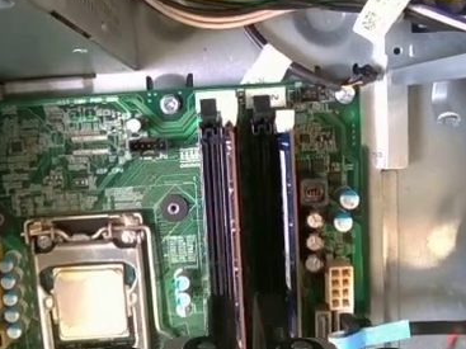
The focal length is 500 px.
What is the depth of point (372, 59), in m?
0.21
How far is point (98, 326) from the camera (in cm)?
21.5
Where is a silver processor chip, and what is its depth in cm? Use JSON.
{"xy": [89, 292], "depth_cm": 21.3}
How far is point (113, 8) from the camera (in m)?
0.16
